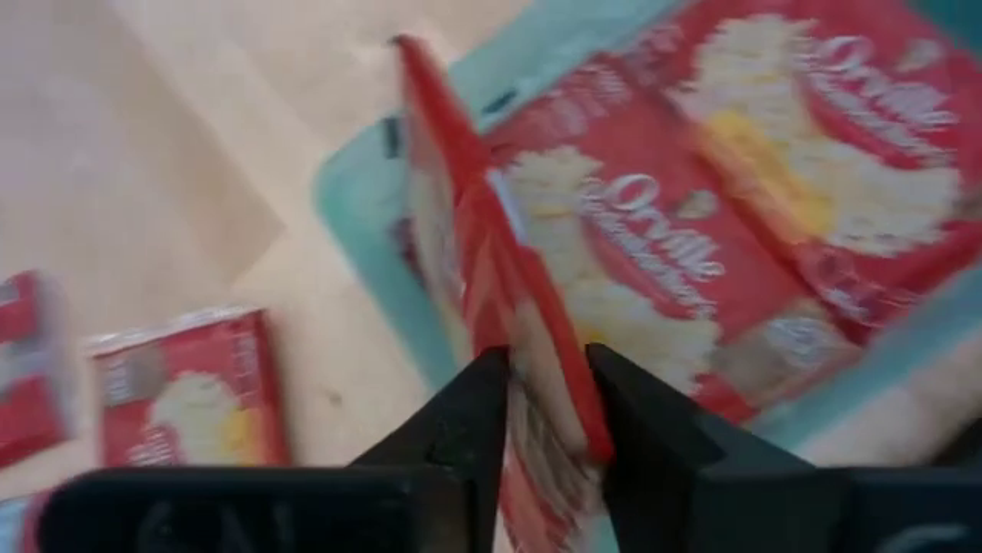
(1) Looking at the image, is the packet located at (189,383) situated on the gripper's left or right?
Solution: left
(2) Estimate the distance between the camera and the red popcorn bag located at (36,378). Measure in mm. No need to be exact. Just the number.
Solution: 280
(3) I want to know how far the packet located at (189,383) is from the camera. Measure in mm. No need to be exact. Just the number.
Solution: 258
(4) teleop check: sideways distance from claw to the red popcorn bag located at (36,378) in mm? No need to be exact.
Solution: left 272
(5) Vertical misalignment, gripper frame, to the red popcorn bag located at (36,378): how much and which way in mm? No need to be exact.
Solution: down 96
